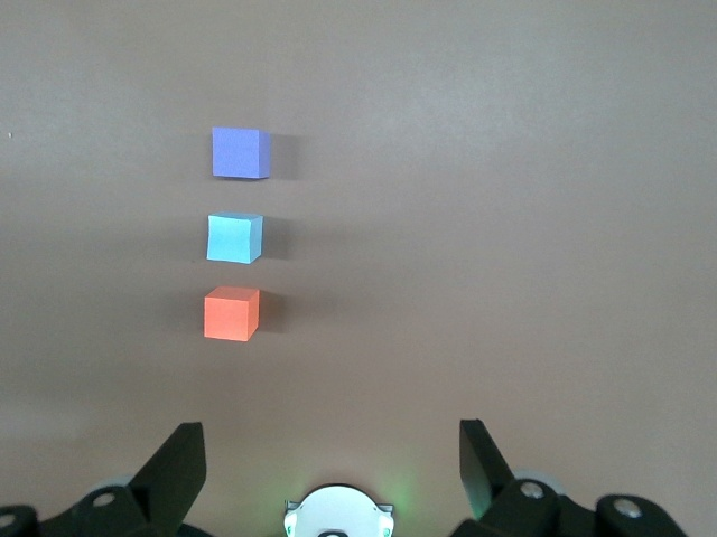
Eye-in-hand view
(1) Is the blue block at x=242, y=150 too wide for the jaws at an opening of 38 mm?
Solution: yep
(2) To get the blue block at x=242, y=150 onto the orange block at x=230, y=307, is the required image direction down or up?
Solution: down
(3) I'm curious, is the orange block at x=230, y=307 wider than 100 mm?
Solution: nope
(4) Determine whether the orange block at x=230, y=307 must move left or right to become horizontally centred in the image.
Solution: right
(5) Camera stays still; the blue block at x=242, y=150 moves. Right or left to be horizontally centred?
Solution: right
